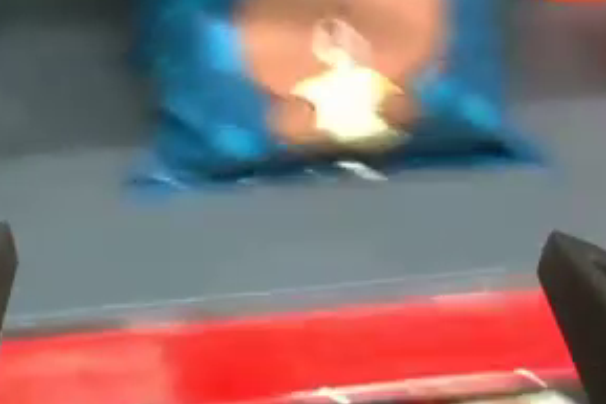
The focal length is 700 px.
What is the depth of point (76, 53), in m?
0.468
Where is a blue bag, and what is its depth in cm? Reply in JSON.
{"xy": [323, 40], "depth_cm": 30.8}
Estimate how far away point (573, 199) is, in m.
0.343
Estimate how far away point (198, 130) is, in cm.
33.2
